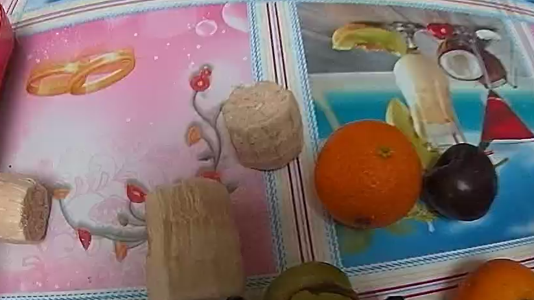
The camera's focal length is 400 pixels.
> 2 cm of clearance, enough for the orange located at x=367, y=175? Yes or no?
No.
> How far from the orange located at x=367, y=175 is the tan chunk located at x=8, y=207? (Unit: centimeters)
11.8 cm
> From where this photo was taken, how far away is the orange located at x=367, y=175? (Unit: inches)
Looks like 4.7 in.
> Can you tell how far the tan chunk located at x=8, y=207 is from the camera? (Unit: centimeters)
The tan chunk located at x=8, y=207 sits about 10.3 cm away.
